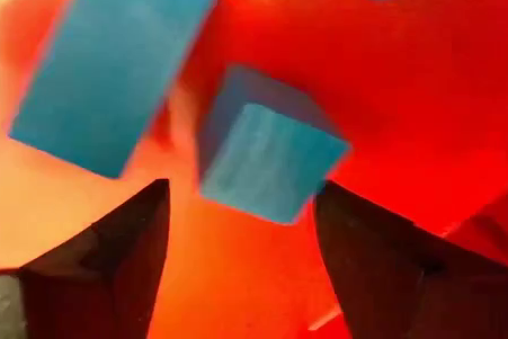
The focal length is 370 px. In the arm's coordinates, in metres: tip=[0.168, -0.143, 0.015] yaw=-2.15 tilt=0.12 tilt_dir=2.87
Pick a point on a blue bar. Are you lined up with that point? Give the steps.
Blue bar: pixel (122, 46)
Where the gripper would land: (242, 158)
Offset right in the picture ≈ -0.032 m
Offset up in the picture ≈ 0.045 m
Picture right, in the arm's axes = (cos(yaw), sin(yaw)) = (cos(-2.15), sin(-2.15)) = (-0.547, -0.837)
Picture up, in the arm's axes = (-sin(yaw), cos(yaw)) = (0.837, -0.547)
Move = offset right * picture right + offset up * picture up = -0.032 * (-0.547, -0.837) + 0.045 * (0.837, -0.547) = (0.055, 0.002) m
Goal = tip + move = (0.168, -0.143) + (0.055, 0.002) = (0.223, -0.141) m
Length of the move = sqrt(0.055^2 + 0.002^2) = 0.055 m
Lined up (within 0.02 m)? 0.055 >= 0.02, so no
